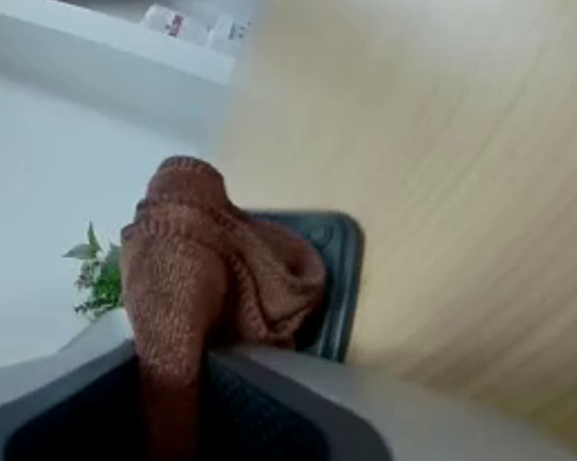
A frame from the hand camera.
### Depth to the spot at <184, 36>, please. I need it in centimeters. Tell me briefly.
Along the camera's viewing axis, the spot at <184, 36> is 185.4 cm out.

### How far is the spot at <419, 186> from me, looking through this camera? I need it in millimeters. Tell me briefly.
The spot at <419, 186> sits 128 mm from the camera.

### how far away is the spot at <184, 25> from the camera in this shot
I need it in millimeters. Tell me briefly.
The distance between the lens and the spot at <184, 25> is 1875 mm.

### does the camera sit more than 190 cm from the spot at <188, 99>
nope

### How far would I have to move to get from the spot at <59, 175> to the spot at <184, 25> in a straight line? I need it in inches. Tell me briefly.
Straight-line distance, the spot at <59, 175> to the spot at <184, 25>: 60.5 in.

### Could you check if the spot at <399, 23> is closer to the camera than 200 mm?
yep

